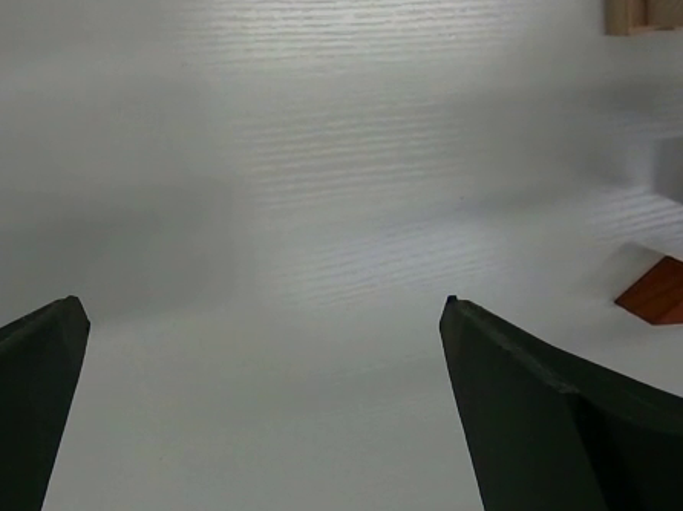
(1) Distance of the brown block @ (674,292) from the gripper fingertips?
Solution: About 28.2 cm straight-line.
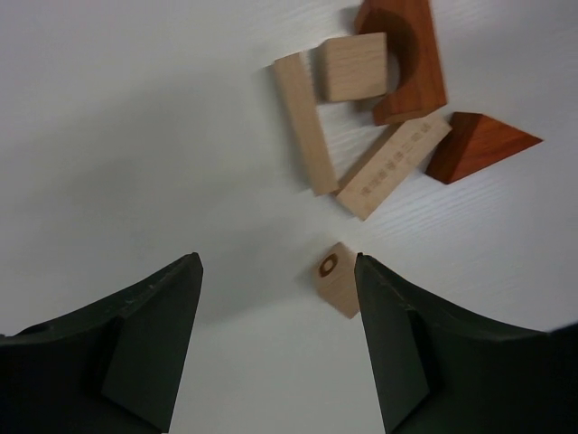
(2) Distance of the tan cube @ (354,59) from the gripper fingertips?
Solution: About 10.6 cm straight-line.
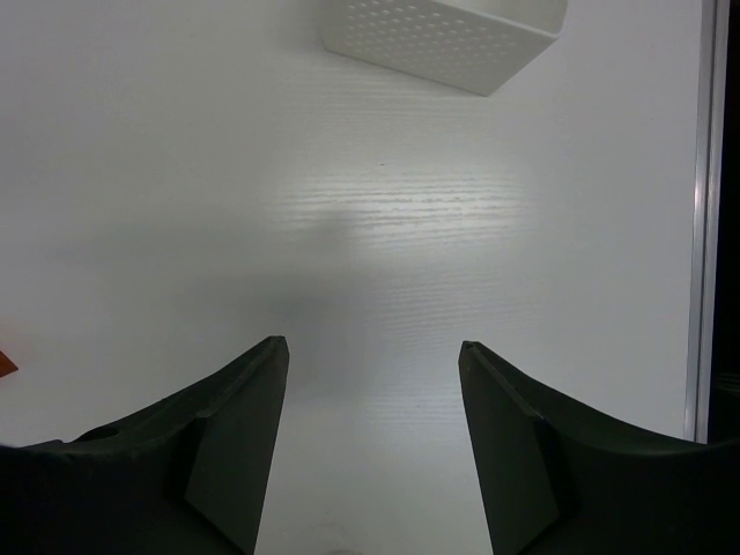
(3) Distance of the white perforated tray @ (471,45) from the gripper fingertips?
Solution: About 18.4 cm straight-line.
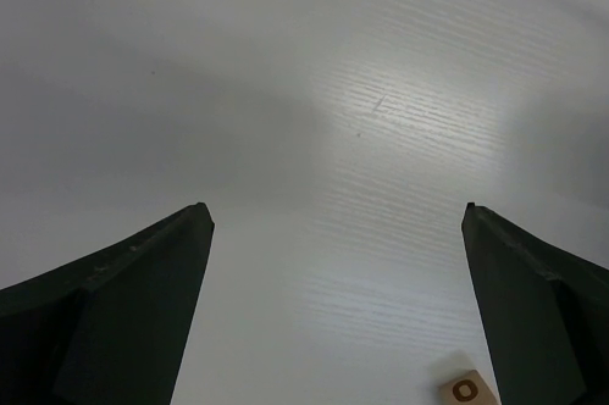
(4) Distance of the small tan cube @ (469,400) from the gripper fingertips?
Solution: About 23.2 cm straight-line.
